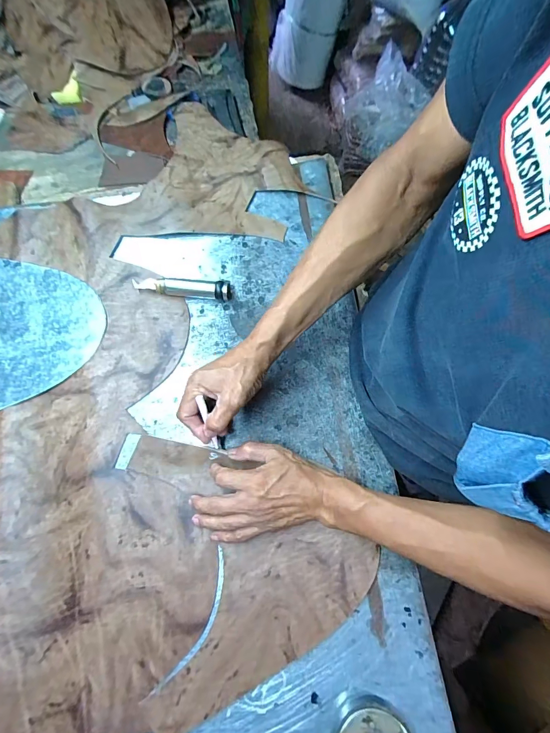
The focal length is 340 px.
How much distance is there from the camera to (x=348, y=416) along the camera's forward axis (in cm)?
44.9

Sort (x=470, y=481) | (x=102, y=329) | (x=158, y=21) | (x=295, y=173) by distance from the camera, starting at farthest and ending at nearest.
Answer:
(x=158, y=21)
(x=295, y=173)
(x=102, y=329)
(x=470, y=481)

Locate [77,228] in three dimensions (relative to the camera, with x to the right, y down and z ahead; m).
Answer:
(-0.308, -0.216, 0.536)

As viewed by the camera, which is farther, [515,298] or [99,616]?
[99,616]

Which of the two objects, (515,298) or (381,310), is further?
(381,310)

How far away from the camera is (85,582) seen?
39.3cm

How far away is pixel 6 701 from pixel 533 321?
1.923 feet

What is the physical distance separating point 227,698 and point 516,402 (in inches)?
15.95

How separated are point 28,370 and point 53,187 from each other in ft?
1.17

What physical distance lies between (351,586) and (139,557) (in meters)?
0.25

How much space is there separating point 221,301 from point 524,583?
1.462 feet

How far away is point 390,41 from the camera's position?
1.48m

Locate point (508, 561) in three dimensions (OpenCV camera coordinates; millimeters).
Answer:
(191, 159, 281)

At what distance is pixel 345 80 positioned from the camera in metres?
1.65

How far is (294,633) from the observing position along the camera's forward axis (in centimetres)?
37.4

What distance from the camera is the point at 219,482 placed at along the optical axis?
1.270 feet

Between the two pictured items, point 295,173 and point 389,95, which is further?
point 389,95

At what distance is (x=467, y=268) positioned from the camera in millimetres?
246

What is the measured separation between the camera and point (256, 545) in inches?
15.85

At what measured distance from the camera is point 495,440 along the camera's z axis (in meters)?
0.23

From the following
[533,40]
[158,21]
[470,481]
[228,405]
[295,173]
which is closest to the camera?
[533,40]

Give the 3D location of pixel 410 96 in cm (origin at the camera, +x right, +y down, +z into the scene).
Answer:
(55.1, -109.2, 139.2)

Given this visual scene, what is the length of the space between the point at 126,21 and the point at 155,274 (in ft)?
1.94
